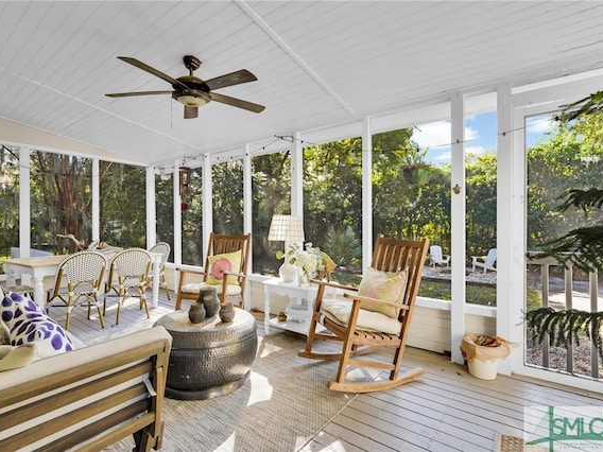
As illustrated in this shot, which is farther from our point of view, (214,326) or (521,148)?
(521,148)

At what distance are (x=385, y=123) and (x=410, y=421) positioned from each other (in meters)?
2.81

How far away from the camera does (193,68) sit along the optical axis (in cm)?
286

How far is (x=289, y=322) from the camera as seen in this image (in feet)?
11.9

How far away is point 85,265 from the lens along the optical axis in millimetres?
3611

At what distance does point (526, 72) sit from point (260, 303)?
3899mm

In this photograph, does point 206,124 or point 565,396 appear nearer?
point 565,396

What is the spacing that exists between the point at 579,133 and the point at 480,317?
5.55 feet

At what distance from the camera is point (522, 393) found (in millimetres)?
2500

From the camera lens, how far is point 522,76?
2743 millimetres

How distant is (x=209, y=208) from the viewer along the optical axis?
215 inches

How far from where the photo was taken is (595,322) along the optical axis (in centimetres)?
91

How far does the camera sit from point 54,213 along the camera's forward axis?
17.5ft

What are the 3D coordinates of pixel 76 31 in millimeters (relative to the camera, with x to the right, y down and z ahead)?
(-1859, -1611, 2686)

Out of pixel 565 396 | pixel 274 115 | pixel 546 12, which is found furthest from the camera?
pixel 274 115

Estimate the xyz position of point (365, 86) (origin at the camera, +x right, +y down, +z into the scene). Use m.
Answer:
(0.59, -1.29, 3.08)

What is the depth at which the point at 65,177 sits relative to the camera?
547cm

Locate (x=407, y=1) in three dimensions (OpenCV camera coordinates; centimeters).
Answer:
(66, -140, 208)

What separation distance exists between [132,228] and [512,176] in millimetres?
6047

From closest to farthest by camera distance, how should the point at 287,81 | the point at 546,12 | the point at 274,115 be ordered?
the point at 546,12, the point at 287,81, the point at 274,115

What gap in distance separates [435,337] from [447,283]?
0.53 metres

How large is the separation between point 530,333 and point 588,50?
86.0 inches

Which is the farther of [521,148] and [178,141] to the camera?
[178,141]
